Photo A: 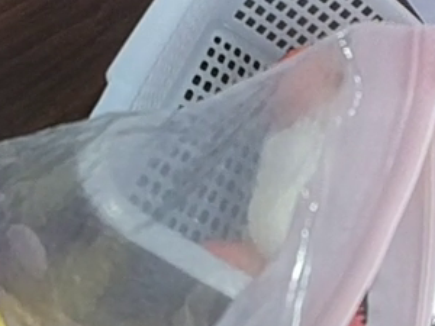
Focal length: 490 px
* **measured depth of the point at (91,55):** 33.9 cm
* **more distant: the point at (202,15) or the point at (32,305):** The point at (202,15)
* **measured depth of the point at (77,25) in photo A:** 34.2 cm
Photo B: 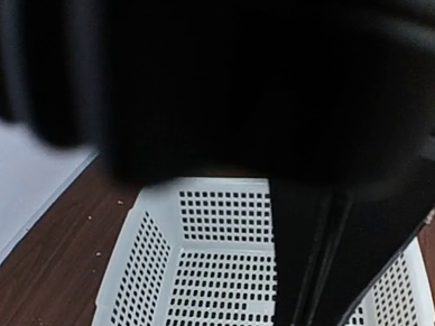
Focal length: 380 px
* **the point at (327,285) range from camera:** 8.7 cm
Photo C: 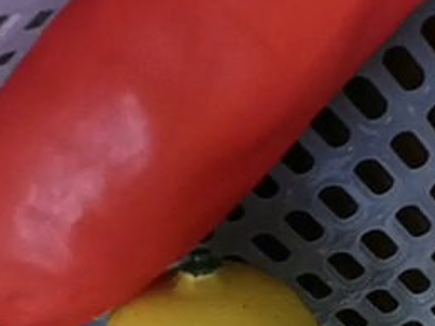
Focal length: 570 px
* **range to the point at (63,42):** 7.4 cm
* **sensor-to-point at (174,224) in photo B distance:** 52.3 cm
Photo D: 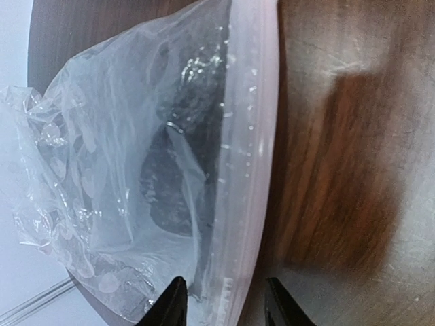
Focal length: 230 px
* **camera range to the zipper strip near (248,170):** 8.4 cm
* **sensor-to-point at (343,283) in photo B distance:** 8.5 cm
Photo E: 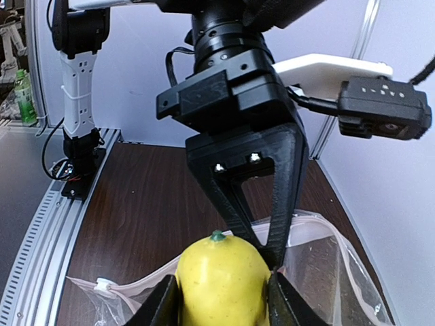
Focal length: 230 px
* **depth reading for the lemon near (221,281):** 7.8 cm
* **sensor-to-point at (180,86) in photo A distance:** 35.7 cm
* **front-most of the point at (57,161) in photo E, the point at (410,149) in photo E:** The point at (410,149) in photo E
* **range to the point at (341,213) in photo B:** 8.3 cm
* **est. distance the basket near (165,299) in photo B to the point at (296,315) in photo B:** 41.4 cm
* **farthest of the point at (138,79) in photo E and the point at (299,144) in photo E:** The point at (138,79) in photo E
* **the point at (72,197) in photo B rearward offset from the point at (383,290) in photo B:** 25.4 cm
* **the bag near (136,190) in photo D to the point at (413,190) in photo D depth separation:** 6.1 cm
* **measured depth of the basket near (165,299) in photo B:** 47.1 cm
